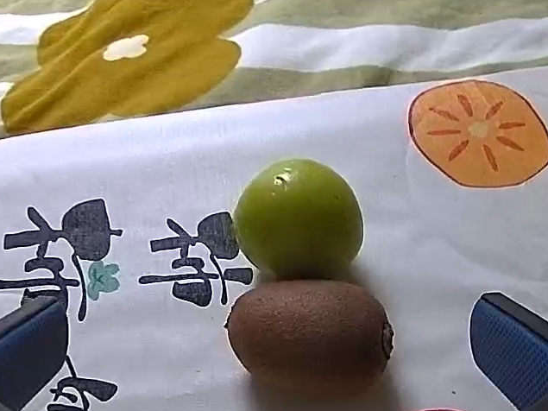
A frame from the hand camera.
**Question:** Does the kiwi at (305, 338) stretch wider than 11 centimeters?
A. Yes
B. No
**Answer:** B.

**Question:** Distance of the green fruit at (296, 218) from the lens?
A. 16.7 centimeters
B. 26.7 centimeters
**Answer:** B.

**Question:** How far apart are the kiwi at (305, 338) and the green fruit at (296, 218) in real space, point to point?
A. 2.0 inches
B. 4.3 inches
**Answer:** A.

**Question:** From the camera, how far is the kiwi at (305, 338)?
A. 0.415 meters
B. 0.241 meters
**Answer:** B.

